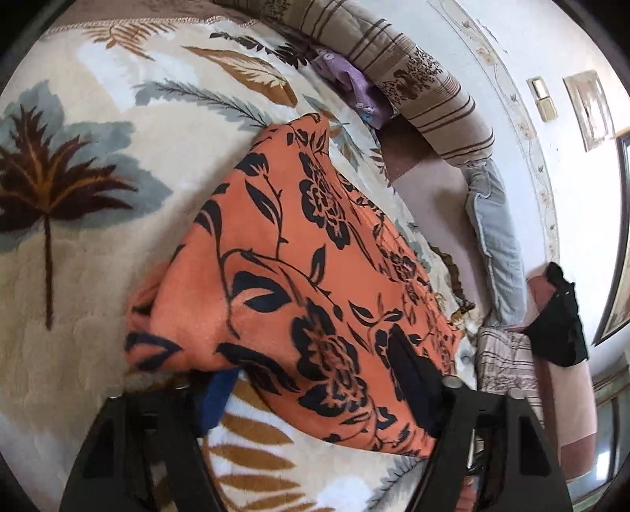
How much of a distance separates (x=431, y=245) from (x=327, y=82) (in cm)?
46.6

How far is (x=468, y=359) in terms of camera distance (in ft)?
1.964

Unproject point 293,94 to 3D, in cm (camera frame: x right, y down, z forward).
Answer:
(-2.8, -24.1, 26.5)

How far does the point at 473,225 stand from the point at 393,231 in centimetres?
35.8

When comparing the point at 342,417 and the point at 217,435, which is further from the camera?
the point at 342,417

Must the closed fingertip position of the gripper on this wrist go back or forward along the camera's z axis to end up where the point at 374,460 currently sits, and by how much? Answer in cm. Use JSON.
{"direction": "forward", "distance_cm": 3.2}

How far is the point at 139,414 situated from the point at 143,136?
0.146 m

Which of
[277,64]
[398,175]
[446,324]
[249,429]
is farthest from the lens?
[398,175]

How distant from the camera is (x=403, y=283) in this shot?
0.273 metres

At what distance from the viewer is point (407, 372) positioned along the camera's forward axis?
8.2cm

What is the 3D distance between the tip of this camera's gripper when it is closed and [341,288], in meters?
0.050

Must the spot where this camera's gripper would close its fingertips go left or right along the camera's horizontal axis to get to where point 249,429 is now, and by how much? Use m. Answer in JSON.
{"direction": "left", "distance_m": 0.033}

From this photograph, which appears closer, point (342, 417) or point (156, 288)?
point (156, 288)

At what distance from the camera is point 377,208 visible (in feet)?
0.963

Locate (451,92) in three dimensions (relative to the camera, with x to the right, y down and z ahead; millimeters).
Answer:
(229, -297, 271)

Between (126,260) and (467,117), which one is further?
(467,117)

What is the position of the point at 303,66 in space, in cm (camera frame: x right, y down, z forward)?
(-2.0, -37.7, 32.8)

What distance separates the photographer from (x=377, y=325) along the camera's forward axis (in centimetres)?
19.0

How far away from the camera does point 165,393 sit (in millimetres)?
64

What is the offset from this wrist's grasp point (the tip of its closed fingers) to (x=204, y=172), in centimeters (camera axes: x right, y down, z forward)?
(-7.0, -9.8, 0.5)

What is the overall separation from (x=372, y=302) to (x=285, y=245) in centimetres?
9.9

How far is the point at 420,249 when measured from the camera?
497 millimetres

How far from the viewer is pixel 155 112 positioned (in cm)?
11.4

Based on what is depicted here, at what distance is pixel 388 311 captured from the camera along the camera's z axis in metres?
0.215

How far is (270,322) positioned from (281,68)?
40.7cm

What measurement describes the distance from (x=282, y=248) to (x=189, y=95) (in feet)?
0.527

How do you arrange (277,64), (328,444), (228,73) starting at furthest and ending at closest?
(277,64) > (228,73) > (328,444)
